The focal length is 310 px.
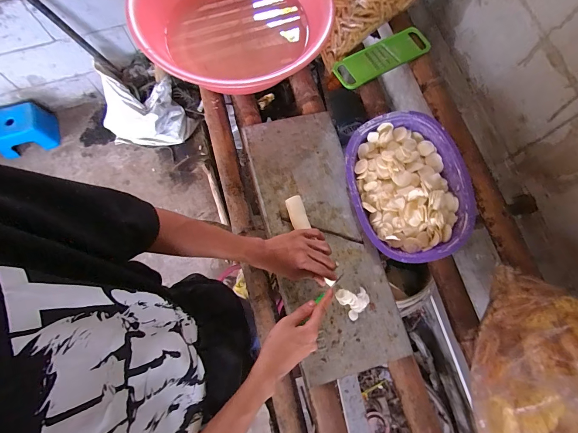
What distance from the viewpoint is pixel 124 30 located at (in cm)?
134.2

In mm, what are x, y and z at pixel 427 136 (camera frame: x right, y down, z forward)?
(289, -167, 636)

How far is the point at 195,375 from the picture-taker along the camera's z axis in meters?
0.380

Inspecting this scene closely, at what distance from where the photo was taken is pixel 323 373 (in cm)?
53.7

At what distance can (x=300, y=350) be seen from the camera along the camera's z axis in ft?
1.503

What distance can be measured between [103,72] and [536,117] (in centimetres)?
158.6

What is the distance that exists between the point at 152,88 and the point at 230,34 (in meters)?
0.863

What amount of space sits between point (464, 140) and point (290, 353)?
62.1 centimetres

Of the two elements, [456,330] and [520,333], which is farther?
[456,330]

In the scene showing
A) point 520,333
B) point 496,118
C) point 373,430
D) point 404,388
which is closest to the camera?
point 520,333

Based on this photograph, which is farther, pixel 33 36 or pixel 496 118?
pixel 33 36

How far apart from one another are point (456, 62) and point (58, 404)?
102.1 centimetres

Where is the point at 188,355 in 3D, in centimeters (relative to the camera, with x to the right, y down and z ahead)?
(-12.4, 17.1, 37.7)

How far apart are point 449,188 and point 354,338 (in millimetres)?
349

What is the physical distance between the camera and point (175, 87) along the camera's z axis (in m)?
1.643

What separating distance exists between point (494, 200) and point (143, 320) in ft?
2.330

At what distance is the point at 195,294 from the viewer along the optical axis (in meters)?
0.545

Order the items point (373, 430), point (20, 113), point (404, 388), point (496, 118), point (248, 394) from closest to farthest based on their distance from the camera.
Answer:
point (248, 394)
point (404, 388)
point (496, 118)
point (373, 430)
point (20, 113)

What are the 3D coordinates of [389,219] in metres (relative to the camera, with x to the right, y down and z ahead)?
(0.200, 0.006, 0.607)

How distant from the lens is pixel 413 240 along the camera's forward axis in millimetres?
602

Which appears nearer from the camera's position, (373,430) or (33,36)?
(373,430)

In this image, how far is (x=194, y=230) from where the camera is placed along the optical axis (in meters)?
0.473

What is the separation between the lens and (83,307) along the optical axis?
263mm
